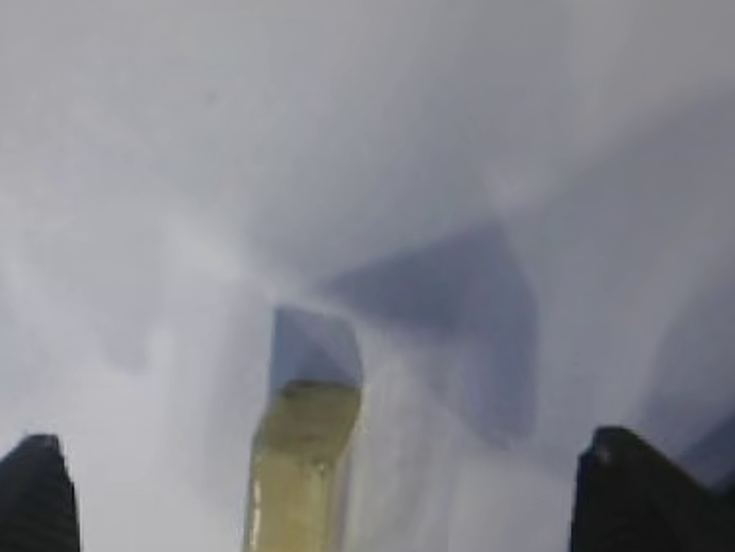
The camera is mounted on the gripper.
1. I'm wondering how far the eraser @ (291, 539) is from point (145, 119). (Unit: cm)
6.1
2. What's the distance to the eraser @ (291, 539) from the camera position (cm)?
12.6
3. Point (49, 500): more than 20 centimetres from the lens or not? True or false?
False
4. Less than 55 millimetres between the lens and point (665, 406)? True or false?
False
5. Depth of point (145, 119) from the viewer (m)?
0.135
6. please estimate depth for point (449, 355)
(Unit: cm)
13.7
